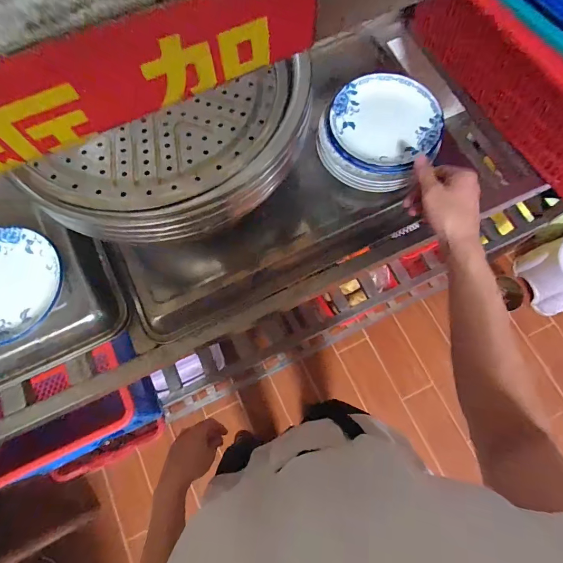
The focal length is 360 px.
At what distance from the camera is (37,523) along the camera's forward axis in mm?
1215

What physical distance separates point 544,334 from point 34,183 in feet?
5.315

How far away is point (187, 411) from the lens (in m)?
1.266

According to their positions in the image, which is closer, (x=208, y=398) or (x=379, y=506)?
(x=379, y=506)

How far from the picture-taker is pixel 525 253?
1462mm

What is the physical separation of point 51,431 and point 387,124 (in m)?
0.952

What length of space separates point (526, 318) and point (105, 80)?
1.623 meters

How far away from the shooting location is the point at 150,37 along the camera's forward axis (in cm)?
13.2

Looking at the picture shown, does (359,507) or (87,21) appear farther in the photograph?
(359,507)

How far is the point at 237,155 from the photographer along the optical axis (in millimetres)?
390

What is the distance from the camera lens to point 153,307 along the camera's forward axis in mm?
523

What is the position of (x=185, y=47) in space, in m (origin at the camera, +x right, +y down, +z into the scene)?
(-0.037, -0.089, 0.142)

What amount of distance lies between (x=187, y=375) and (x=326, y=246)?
0.823 metres

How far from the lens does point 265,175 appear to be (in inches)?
15.27

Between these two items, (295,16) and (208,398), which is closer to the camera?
(295,16)

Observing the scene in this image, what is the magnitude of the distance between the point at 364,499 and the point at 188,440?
0.338m

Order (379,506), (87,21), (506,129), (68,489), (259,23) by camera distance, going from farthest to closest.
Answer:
(68,489), (506,129), (379,506), (259,23), (87,21)

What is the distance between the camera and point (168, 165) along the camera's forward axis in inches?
15.04

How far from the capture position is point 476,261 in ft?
1.341

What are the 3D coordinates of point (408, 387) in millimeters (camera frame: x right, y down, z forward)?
(500, 418, 1376)

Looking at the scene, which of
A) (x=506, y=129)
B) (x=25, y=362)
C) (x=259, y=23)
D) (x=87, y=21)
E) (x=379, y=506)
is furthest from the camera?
(x=506, y=129)

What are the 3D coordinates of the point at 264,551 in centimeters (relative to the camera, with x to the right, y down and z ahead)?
(-1.5, 24.0, 30.4)

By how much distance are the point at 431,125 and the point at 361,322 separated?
931 millimetres
